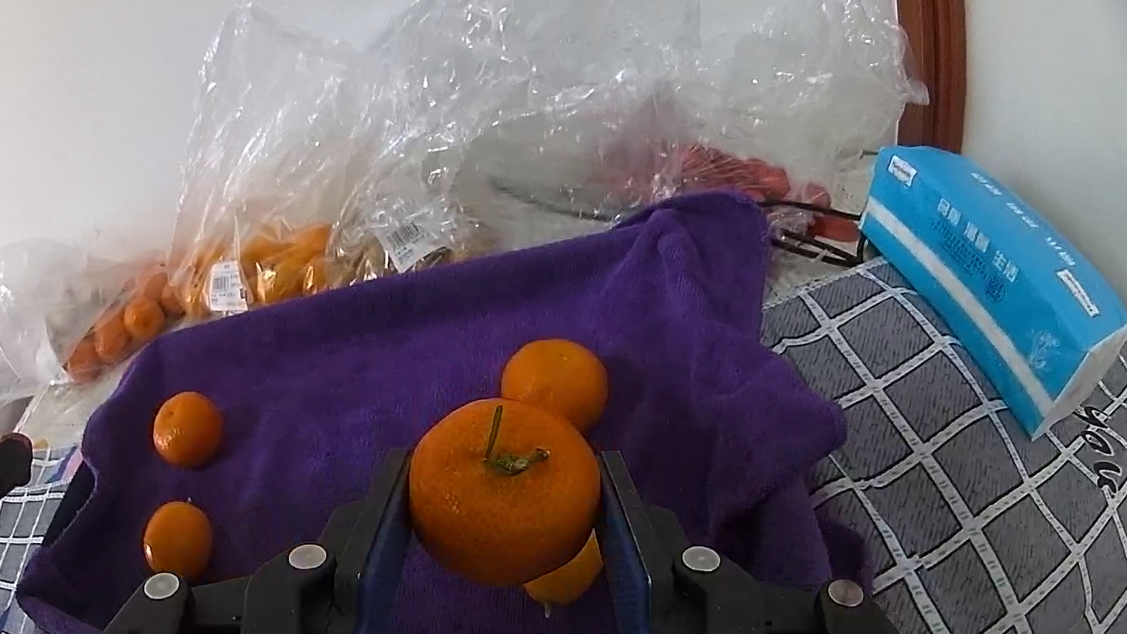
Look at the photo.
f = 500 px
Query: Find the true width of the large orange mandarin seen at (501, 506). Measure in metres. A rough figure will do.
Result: 0.04 m
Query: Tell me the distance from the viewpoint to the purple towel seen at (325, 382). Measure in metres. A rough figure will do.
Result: 0.25 m
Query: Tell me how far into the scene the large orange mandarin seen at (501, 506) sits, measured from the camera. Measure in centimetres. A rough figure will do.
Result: 9 cm
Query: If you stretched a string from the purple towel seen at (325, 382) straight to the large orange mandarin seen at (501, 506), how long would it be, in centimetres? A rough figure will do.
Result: 19 cm
